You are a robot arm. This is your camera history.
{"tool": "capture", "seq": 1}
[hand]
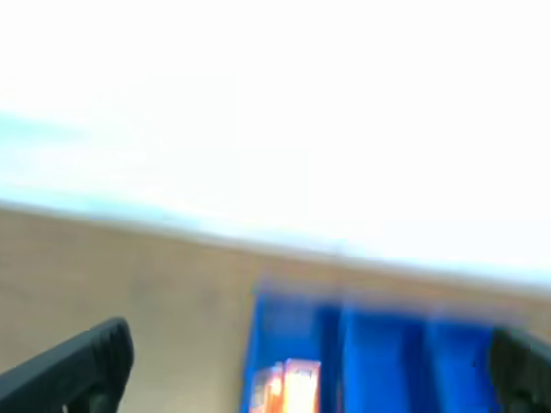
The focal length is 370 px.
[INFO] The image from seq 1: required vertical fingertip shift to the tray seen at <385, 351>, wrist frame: Down: 12.1 inches
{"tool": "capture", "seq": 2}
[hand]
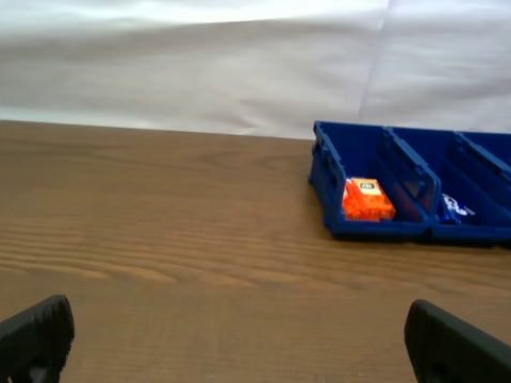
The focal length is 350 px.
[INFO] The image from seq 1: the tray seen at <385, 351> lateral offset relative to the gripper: Right: 3.5 inches
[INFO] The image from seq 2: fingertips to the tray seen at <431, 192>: 13.0 inches
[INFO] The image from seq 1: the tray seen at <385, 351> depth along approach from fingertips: 11.1 inches
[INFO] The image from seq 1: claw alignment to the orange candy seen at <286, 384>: Left: 1.2 inches, down: 11.0 inches
